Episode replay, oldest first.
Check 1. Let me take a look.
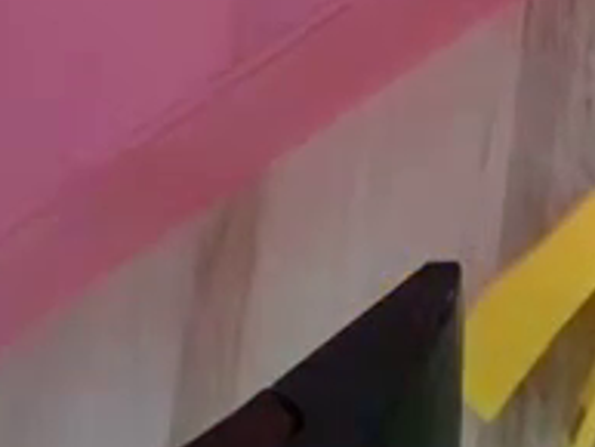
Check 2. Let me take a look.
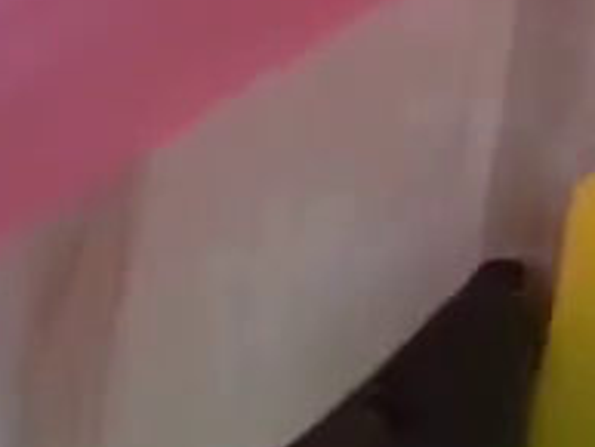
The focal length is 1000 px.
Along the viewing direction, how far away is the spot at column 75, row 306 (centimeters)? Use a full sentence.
The spot at column 75, row 306 has a depth from the camera of 10.1 centimeters.
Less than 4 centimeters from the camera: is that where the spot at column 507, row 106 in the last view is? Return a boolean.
False
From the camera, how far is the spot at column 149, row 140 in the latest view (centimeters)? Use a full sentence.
Looking through the camera, the spot at column 149, row 140 in the latest view is about 9.9 centimeters away.
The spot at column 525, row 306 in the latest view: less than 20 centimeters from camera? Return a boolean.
True
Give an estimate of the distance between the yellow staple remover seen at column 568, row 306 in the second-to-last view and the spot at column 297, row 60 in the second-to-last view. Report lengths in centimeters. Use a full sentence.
The segment joining the yellow staple remover seen at column 568, row 306 in the second-to-last view and the spot at column 297, row 60 in the second-to-last view has a length of 5.7 centimeters.
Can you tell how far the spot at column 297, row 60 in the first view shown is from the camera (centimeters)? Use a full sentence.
Looking through the camera, the spot at column 297, row 60 in the first view shown is about 15.7 centimeters away.
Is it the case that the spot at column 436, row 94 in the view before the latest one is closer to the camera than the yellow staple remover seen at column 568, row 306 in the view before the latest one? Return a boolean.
False
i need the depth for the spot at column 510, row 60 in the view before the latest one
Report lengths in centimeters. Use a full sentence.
The spot at column 510, row 60 in the view before the latest one appears at a camera distance of 15.6 centimeters.
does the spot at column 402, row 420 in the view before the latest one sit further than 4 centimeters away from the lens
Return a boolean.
True
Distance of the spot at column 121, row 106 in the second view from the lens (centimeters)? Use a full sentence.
The camera depth at the spot at column 121, row 106 in the second view is 9.9 centimeters.
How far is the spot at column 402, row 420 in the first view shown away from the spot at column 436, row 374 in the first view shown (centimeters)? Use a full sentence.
The spot at column 436, row 374 in the first view shown lies at a distance from the spot at column 402, row 420 in the first view shown of about 1.2 centimeters.
